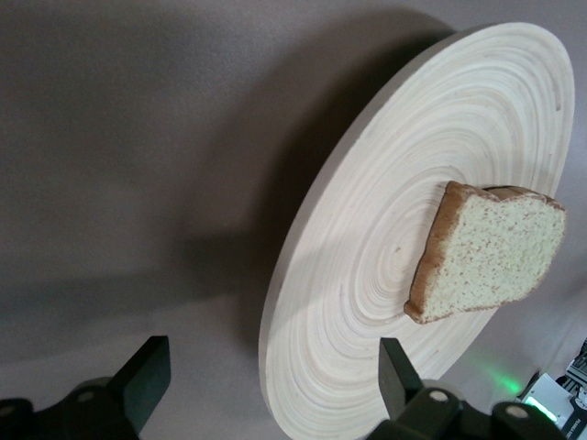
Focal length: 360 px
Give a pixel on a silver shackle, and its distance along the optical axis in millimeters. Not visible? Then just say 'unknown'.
unknown

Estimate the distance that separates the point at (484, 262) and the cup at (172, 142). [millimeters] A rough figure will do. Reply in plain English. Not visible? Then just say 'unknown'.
unknown

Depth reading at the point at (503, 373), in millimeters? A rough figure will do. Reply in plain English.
It's about 755 millimeters away.

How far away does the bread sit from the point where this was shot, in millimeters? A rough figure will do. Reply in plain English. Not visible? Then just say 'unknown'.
The bread sits about 289 millimeters away.

